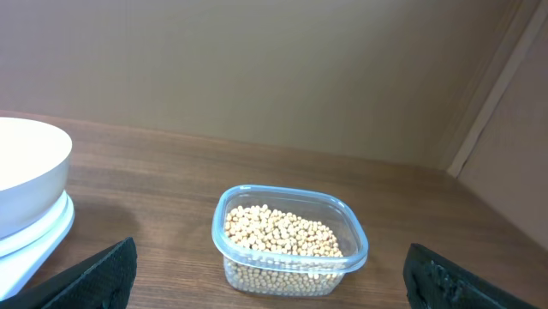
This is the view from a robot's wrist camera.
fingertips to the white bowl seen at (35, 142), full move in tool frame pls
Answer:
Left: 27.8cm, down: 5.1cm and forward: 22.5cm
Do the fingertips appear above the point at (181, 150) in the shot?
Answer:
Nope
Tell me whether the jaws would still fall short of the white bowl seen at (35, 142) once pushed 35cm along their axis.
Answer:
Nope
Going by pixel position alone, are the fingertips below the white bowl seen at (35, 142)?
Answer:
Yep
